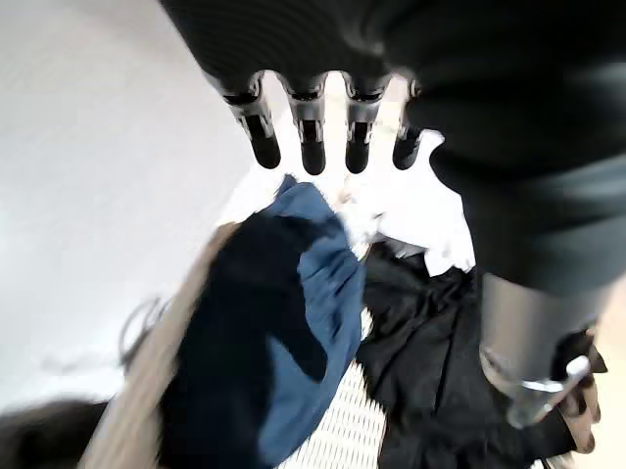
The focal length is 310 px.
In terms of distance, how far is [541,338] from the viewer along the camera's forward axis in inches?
3.16

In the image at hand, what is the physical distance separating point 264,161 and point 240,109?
0.042 m

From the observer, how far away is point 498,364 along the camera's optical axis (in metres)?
0.097

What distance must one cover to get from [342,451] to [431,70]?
12.54 inches

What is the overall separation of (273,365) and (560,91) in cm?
21.3

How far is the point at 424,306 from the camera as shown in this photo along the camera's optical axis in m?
0.340

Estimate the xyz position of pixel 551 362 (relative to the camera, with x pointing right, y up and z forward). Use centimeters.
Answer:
(6.9, -3.7, 8.6)

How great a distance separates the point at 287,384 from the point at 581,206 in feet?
0.666

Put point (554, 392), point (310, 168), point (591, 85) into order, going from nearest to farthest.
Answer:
1. point (591, 85)
2. point (554, 392)
3. point (310, 168)

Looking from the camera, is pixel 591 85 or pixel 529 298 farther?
pixel 529 298

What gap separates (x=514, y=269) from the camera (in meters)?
0.069

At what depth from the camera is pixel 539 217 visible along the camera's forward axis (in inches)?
2.27

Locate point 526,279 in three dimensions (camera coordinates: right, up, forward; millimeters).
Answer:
(49, -10, 69)

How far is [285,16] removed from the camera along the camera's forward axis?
0.066 metres

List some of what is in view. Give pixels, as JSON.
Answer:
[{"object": "blue cloth", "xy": [292, 322]}]

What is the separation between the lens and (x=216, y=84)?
0.301ft

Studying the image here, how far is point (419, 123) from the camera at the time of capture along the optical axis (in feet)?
0.215
